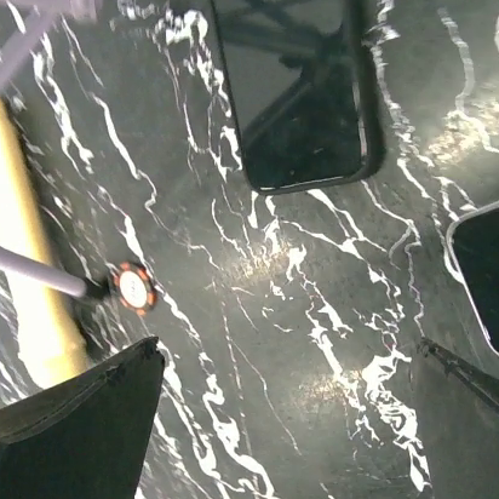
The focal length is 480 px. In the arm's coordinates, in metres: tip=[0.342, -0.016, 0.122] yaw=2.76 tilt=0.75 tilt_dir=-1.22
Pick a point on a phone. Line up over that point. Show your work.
Phone: pixel (298, 78)
Spot straight below the gripper: (403, 264)
Error right in the image ≈ -0.056 m
Error up in the image ≈ 0.088 m
Image right, in the arm's axes = (cos(yaw), sin(yaw)) = (cos(2.76), sin(2.76)) = (-0.928, 0.372)
Image up, in the arm's axes = (-sin(yaw), cos(yaw)) = (-0.372, -0.928)
Move = error right × image right + error up × image up = -0.056 × (-0.928, 0.372) + 0.088 × (-0.372, -0.928) = (0.019, -0.102) m
Target = tip + move = (0.342, -0.016) + (0.019, -0.102) = (0.361, -0.118) m
Length of the move = √(0.019² + (-0.102)²) = 0.104 m
Lined up before the move (within 0.02 m)? 0.104 ≥ 0.02, so no
